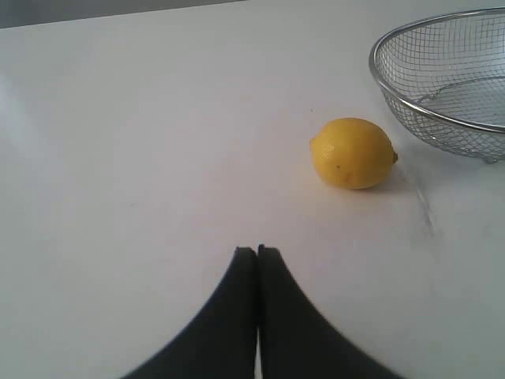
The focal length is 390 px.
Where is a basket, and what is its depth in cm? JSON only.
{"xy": [411, 114], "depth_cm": 30.4}
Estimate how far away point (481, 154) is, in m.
0.312
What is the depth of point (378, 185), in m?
0.316
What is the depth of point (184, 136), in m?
0.383
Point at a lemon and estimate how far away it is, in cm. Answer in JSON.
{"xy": [352, 152], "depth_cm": 27.9}
